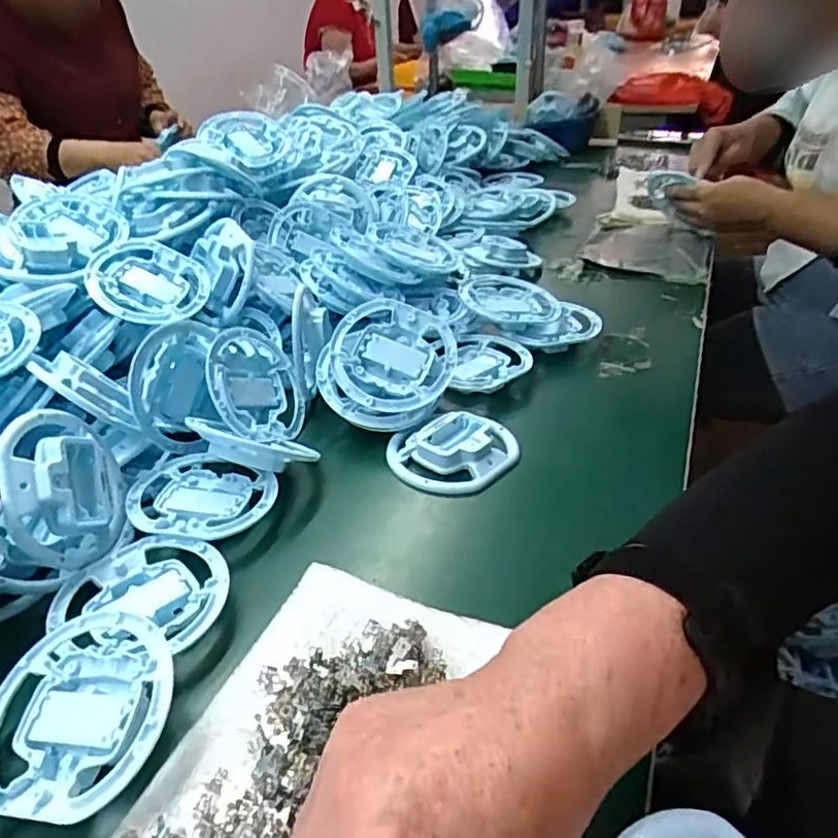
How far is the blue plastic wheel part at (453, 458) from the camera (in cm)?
50.7
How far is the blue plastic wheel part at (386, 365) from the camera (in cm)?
54.9
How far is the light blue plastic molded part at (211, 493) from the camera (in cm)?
46.9
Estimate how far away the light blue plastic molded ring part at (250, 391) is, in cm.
54.2
